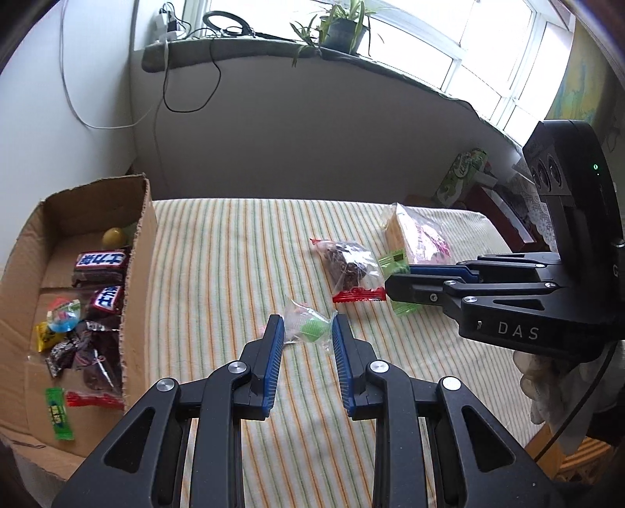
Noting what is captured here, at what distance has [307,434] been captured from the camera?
5.54 inches

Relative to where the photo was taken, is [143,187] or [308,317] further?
[143,187]

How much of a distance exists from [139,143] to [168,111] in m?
0.125

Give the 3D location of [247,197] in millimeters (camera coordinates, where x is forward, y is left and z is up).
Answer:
(714, 189, 195)

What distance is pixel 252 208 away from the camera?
0.272 metres

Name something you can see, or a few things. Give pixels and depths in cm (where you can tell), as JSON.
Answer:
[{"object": "small clear-wrapped green candy", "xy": [309, 330]}, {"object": "striped cloth", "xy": [234, 250], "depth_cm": 22.9}, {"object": "green sachet", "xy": [395, 266], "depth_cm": 16.1}]

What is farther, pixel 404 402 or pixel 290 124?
pixel 290 124

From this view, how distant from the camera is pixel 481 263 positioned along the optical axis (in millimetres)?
137

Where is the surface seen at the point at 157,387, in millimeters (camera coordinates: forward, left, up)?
(60, 50, -42)

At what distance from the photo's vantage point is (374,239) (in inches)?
11.22

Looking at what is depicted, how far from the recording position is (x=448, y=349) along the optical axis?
0.690 ft

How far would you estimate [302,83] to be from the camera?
471mm

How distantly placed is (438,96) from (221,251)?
0.756 meters

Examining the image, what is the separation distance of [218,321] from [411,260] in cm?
18.8

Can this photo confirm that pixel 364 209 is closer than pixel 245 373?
No

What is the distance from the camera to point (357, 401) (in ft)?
0.215

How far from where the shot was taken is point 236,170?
629 millimetres

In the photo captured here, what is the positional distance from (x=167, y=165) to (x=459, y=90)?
180.2 centimetres
